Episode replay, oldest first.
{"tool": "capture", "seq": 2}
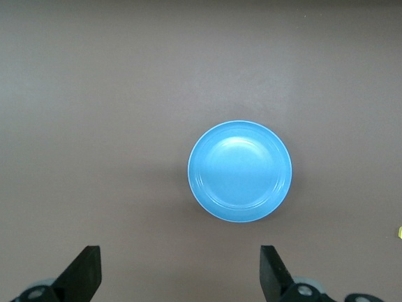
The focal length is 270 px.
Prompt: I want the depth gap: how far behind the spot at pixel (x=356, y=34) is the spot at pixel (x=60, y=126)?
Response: Roughly 8.0 centimetres.

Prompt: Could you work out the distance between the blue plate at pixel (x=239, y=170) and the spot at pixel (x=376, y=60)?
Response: Roughly 32.4 centimetres.

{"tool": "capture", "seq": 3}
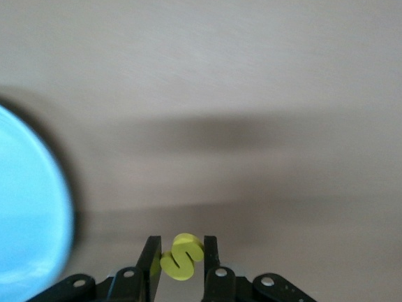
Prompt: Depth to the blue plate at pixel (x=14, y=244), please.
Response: Roughly 23.5 centimetres.

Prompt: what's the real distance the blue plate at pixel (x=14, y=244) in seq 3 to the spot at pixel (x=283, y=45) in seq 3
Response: Roughly 27.9 centimetres.

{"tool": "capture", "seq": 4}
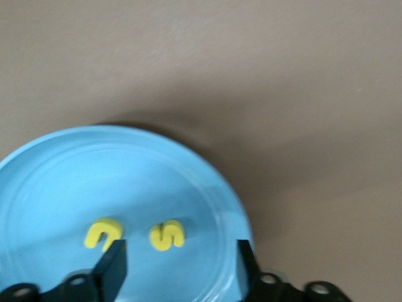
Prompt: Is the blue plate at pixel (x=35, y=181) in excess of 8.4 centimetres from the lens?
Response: Yep.

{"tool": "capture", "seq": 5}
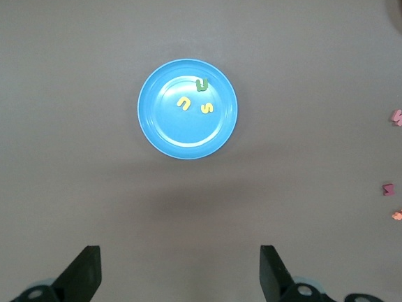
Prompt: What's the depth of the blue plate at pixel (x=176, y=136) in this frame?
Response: Roughly 55.7 centimetres.

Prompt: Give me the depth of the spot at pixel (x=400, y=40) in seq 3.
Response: Roughly 19.6 centimetres.

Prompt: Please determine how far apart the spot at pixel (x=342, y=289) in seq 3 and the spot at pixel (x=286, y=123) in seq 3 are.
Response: Roughly 15.9 centimetres.

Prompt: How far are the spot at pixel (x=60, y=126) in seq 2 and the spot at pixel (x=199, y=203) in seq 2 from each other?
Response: Roughly 34.0 centimetres.

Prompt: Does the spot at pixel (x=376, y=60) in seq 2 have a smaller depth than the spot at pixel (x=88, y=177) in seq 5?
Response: Yep.

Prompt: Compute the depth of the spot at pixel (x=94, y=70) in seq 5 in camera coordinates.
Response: Roughly 53.7 centimetres.

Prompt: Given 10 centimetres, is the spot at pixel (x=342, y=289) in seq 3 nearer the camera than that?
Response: Nope.

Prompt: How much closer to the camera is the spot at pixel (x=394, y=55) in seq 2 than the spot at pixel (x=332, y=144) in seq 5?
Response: 8.7 centimetres.

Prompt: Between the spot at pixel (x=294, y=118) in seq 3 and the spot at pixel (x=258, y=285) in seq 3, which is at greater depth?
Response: The spot at pixel (x=294, y=118) in seq 3.

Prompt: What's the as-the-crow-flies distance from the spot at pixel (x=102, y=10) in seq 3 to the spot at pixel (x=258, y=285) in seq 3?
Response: Roughly 20.8 centimetres.

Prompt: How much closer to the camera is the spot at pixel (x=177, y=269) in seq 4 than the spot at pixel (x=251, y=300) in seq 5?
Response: 43.4 centimetres.

